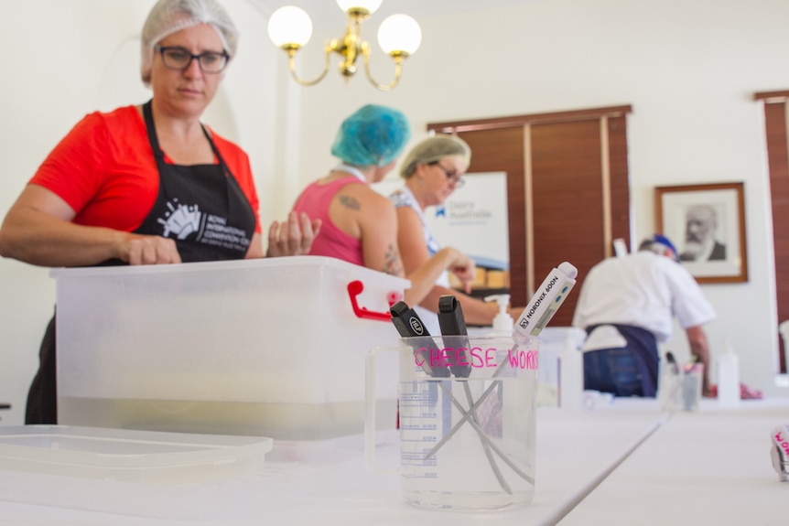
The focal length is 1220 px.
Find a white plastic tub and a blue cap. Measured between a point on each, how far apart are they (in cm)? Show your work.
White plastic tub: pixel (221, 347), depth ≈ 198.9 cm
Blue cap: pixel (372, 136), depth ≈ 342.9 cm
Difference in the image plane ≈ 53.9 cm
Depth difference = 342.9 - 198.9 = 144.0 cm
Total distance = √(difference in the image plane² + depth difference²) = √(53.9² + 144.0²) = 153.8 cm
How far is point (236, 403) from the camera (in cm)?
197.2
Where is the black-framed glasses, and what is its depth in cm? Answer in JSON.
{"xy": [187, 58], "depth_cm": 264.4}
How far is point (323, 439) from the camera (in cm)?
193.7
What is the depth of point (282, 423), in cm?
193.2
